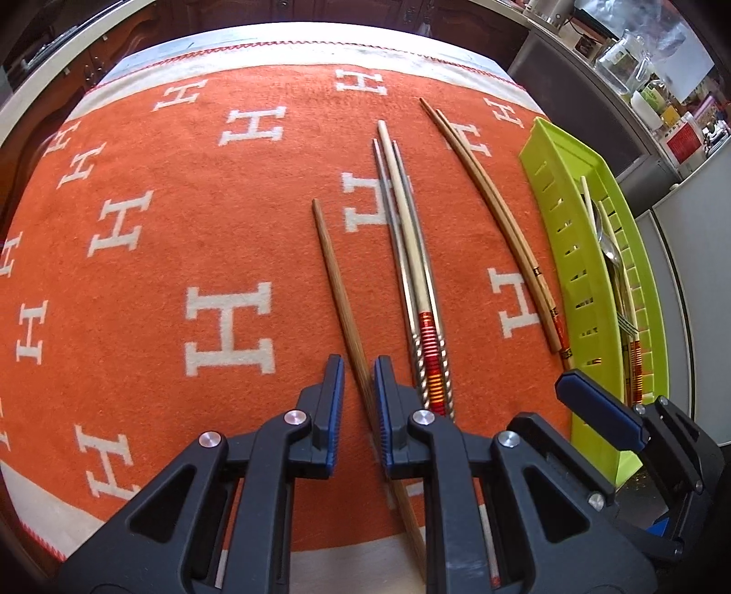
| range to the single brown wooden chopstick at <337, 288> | 14.1 cm |
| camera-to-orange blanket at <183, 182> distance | 14.9 cm |
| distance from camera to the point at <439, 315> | 14.3 cm |
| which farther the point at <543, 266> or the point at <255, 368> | the point at <543, 266> |
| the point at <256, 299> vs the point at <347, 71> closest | the point at <256, 299> |
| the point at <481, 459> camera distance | 6.4 cm |
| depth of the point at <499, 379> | 14.1 cm |
